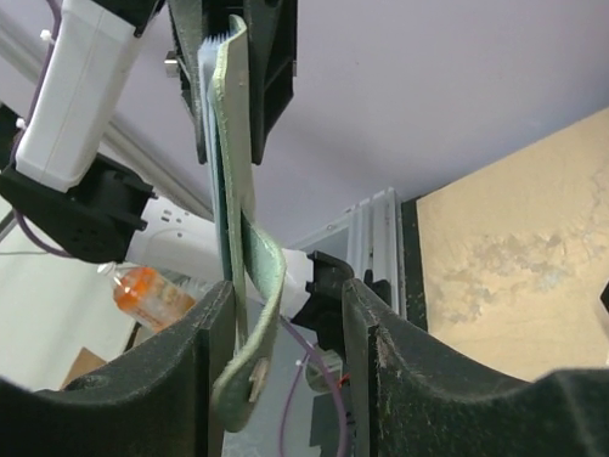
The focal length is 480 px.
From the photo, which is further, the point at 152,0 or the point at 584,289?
the point at 584,289

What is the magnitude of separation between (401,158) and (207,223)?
1.247 feet

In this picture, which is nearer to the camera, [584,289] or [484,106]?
[584,289]

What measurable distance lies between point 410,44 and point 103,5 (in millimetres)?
431

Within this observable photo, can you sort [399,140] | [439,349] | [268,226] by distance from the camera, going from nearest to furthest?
1. [439,349]
2. [399,140]
3. [268,226]

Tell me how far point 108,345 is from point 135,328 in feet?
0.729

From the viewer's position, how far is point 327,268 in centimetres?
56.0

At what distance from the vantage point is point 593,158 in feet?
1.924

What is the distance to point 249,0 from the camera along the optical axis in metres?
0.236

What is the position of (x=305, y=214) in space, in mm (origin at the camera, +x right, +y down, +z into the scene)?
(2, -25, 879)

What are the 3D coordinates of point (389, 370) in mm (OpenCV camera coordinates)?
(14, 23, 78)

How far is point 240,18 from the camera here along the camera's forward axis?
0.807ft

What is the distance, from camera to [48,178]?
421mm

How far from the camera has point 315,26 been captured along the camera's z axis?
63.9 cm

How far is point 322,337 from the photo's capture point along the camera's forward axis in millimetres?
557

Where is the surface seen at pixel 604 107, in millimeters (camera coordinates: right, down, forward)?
(411, -166, 661)

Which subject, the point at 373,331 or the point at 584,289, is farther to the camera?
the point at 584,289

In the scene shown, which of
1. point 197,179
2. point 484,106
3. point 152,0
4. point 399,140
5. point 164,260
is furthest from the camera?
point 197,179

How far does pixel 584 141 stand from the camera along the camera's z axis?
61.4 centimetres

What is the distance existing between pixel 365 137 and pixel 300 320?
1.110 ft

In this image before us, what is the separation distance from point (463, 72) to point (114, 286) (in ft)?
2.330

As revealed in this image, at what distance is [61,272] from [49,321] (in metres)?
0.297

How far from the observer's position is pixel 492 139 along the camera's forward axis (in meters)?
0.723
